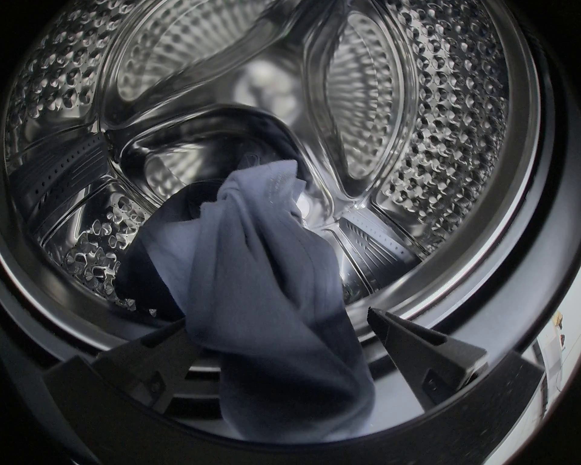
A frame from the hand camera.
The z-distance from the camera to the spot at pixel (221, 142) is 0.185m.
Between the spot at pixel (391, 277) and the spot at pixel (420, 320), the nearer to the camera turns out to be the spot at pixel (420, 320).
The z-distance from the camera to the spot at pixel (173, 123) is 0.148m.
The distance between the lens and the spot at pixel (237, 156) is 0.206m.
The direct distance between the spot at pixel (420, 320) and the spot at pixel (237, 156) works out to 0.267m.
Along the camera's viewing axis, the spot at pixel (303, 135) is 0.192m out.
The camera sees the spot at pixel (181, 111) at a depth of 0.140m.
